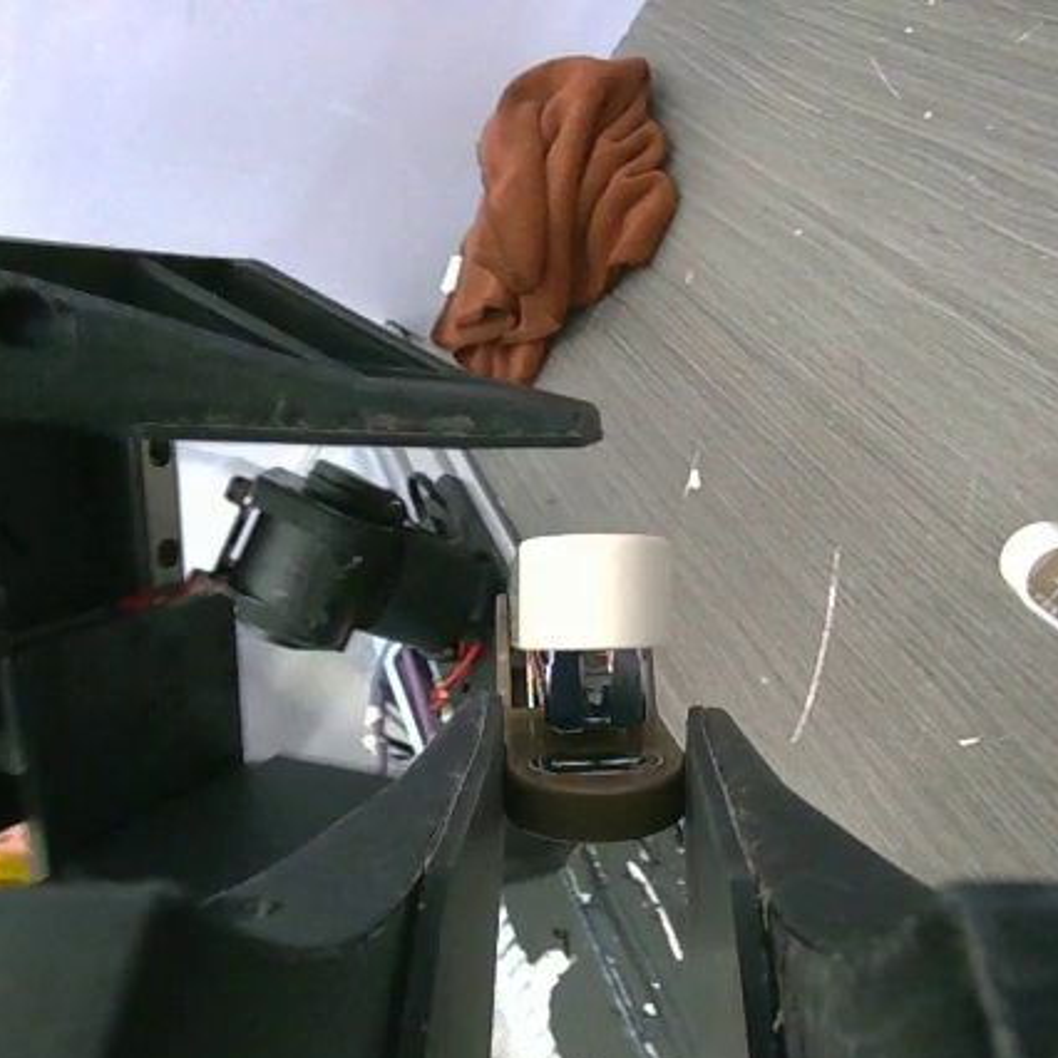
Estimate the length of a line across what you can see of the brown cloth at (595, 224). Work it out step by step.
Actual span ≈ 9.8 cm
Edge pixels: (486, 197), (660, 241)
Apparent span = √((660 − 486)² + (241 − 197)²) = 179 px
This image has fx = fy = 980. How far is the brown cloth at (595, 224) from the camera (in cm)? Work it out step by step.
Depth = focal length × actual span / apparent span = 980 × 9.8 / 179 = 53.7 cm
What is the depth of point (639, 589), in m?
0.13
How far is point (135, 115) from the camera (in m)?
0.60
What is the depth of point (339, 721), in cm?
63.7
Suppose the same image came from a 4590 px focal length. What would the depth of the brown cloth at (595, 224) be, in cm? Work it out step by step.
Depth = focal length × actual span / apparent span = 4590 × 9.8 / 179 = 251.3 cm
